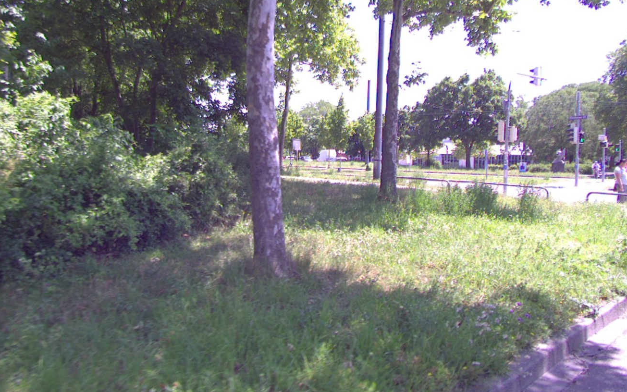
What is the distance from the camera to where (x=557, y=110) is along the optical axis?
78.3m

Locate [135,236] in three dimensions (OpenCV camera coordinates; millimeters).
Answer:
(-2591, 569, 6755)

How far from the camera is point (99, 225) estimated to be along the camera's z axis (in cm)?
548

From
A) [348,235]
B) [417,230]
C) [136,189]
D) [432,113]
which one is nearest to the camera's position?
[136,189]

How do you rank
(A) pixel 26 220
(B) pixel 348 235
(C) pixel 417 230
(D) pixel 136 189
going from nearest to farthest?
(A) pixel 26 220
(D) pixel 136 189
(B) pixel 348 235
(C) pixel 417 230

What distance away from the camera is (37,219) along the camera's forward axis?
5105 millimetres

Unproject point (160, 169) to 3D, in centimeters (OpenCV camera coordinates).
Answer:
(-265, -43, 798)

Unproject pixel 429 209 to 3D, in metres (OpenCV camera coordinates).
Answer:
(2.31, 0.24, 9.99)

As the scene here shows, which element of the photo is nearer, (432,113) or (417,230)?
(417,230)

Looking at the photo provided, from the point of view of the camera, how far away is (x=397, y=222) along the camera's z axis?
9.27 m

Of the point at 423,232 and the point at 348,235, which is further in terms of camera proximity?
the point at 423,232

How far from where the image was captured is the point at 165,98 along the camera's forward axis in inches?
549

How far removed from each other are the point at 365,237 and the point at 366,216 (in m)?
2.01

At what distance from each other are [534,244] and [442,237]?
123 cm

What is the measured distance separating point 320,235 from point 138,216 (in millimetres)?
3025

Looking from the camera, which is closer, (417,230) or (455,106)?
(417,230)

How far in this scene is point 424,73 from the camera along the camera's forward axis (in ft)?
43.5

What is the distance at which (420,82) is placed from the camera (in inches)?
546

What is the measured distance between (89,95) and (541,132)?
7653cm

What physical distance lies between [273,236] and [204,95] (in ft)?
98.3

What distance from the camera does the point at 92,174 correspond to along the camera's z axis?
6028 mm

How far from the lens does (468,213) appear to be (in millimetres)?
10072

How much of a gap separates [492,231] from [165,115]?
13169 mm
